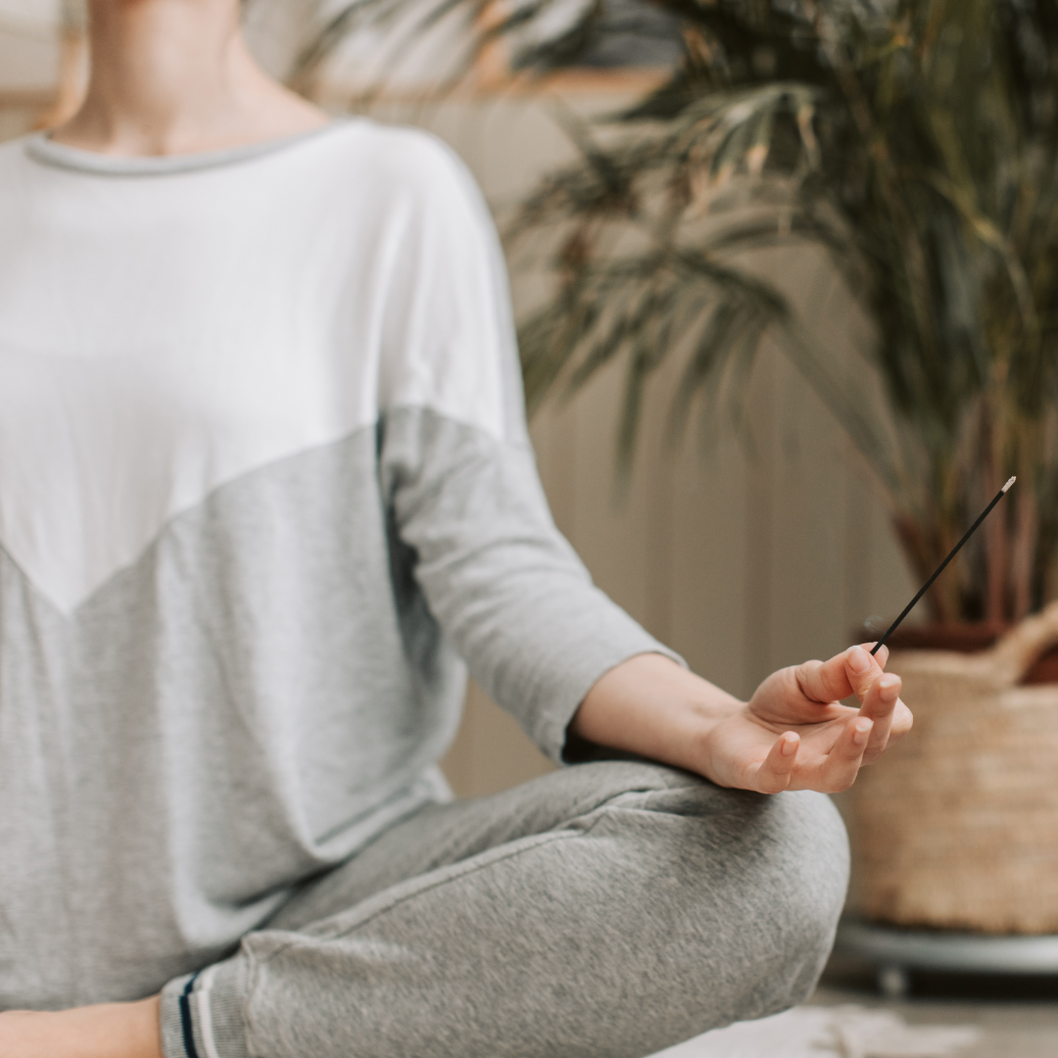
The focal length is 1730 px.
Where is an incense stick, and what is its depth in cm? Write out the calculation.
Location: (942, 566)
Opposite edges: (873, 652), (1015, 477)
Span in pixels = √((1015 − 873)² + (652 − 477)²) = 225 px
Real span ≈ 14.5 cm
Distance from the camera = focal length × real span ÷ span in pixels = 1730 × 14.5 ÷ 225 = 111.5 cm
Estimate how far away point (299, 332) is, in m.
1.634
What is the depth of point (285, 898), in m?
1.611
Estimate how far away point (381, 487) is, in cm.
165.1
